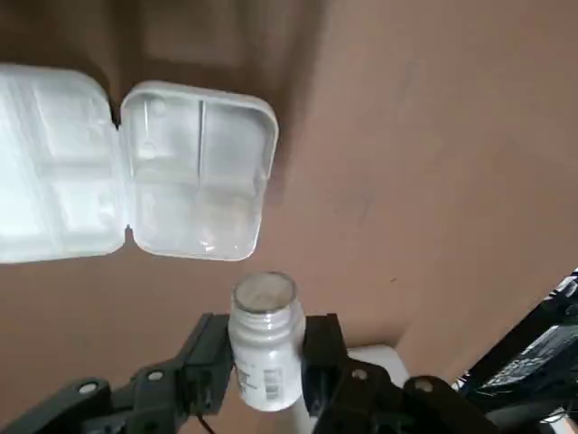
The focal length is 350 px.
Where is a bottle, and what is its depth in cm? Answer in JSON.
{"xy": [267, 318], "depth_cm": 11.3}
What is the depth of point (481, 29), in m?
0.19
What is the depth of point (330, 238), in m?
0.27
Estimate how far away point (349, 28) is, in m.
0.17
